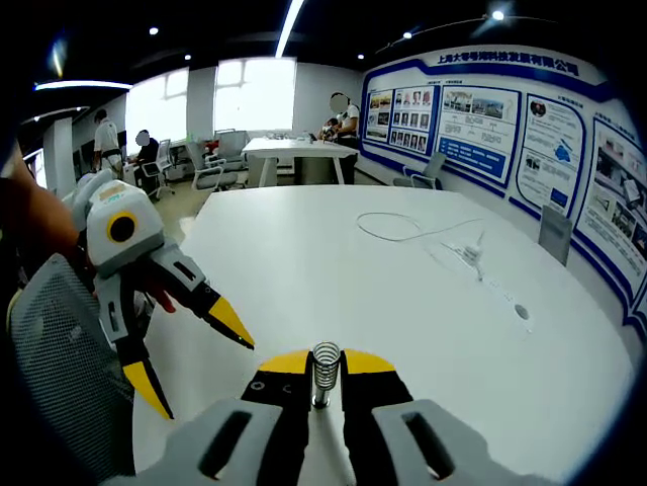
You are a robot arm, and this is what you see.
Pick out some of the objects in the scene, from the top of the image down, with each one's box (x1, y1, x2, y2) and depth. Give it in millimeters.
blue white wall poster: [437, 85, 520, 185], 1600 mm
blue white wall poster: [389, 86, 436, 154], 2469 mm
blue white wall poster: [365, 90, 393, 143], 3369 mm
gray mesh chair: [205, 130, 250, 172], 2717 mm
white table: [243, 138, 358, 187], 1811 mm
gray mesh chair: [141, 140, 175, 198], 2456 mm
gray mesh chair: [186, 143, 246, 191], 1963 mm
gray mesh chair: [393, 152, 446, 189], 2210 mm

